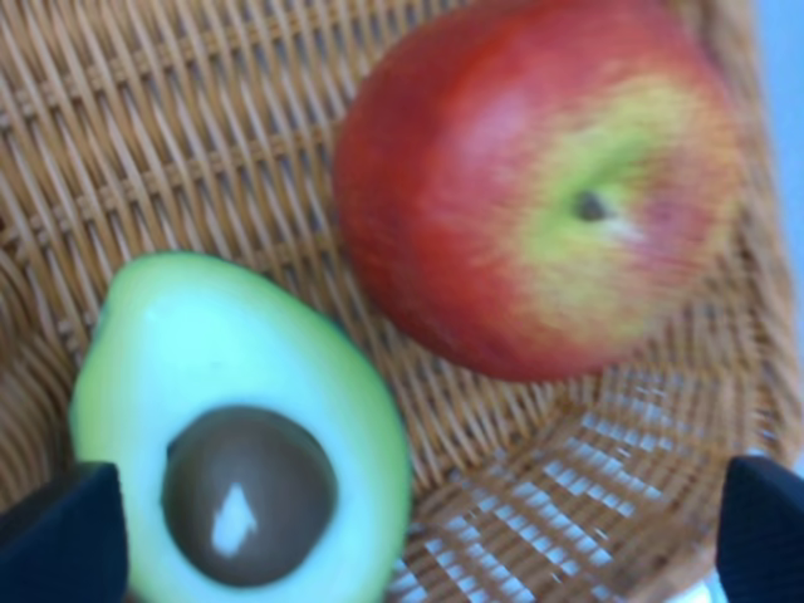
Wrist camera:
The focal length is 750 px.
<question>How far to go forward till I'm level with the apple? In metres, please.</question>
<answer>0.026 m</answer>
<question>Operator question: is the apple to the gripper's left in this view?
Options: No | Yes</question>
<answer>No</answer>
